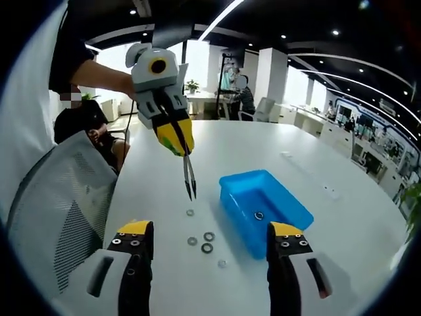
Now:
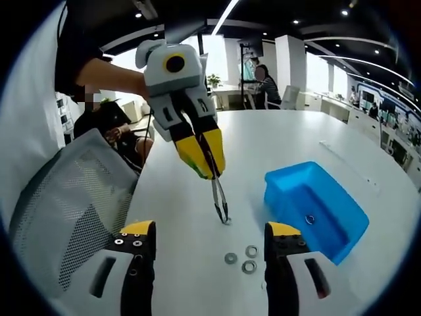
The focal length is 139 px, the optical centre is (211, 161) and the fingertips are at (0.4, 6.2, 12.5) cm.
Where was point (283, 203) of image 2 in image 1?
[235, 201]
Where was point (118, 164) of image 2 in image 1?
[101, 164]
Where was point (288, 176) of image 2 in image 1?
[241, 181]
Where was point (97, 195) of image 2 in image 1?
[82, 192]
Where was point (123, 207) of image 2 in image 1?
[104, 204]
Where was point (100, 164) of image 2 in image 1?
[86, 164]
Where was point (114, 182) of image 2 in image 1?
[97, 180]
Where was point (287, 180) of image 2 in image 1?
[240, 184]
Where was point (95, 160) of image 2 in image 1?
[82, 160]
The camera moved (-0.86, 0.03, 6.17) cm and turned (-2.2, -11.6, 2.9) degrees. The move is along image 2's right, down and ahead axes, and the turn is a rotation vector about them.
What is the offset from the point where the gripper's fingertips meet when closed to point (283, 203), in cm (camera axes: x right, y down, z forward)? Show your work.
Match in image 1: (235, 201)
Lens distortion: too large to triangulate
Estimated depth: about 15.8 cm
Right of the camera: about 9.4 cm
Down from the camera: about 5.5 cm
From the fingertips = (right, down, depth) - fingertips = (9.4, 5.5, 15.8) - (0.4, 6.2, 12.5) = (9.0, -0.7, 3.3) cm
Between the fingers? no
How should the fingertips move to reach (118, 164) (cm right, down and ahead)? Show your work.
Match in image 1: (101, 164)
Lens distortion: too large to triangulate
Estimated depth: about 25.7 cm
Right of the camera: about -20.7 cm
Down from the camera: about 0.8 cm
From the fingertips = (right, down, depth) - fingertips = (-20.7, 0.8, 25.7) - (0.4, 6.2, 12.5) = (-21.1, -5.4, 13.2) cm
Between the fingers? no
